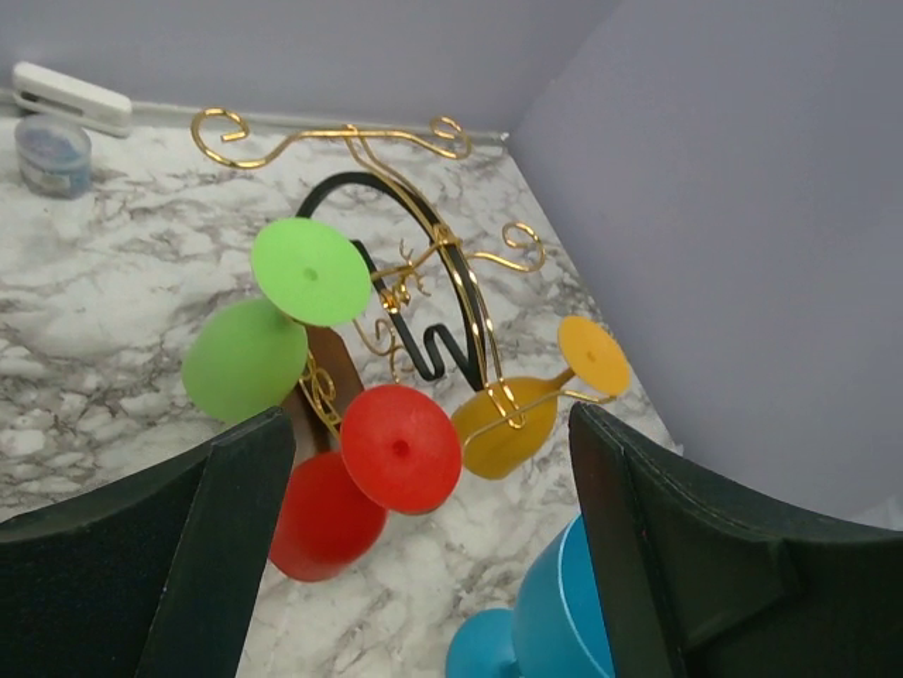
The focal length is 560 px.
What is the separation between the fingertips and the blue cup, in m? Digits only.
0.117
